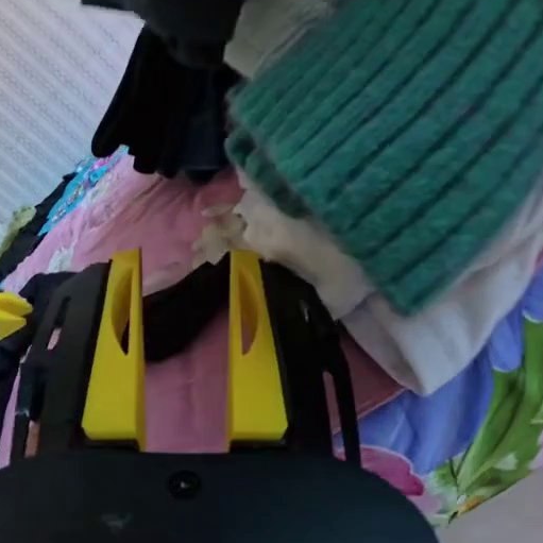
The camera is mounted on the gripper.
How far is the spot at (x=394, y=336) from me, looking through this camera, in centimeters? 12 cm
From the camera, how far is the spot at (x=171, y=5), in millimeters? 84 mm
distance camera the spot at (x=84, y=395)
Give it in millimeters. 58 mm
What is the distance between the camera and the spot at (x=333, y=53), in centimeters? 9 cm
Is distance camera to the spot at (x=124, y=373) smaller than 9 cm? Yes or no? Yes
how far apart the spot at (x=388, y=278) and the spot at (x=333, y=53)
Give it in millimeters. 79 mm
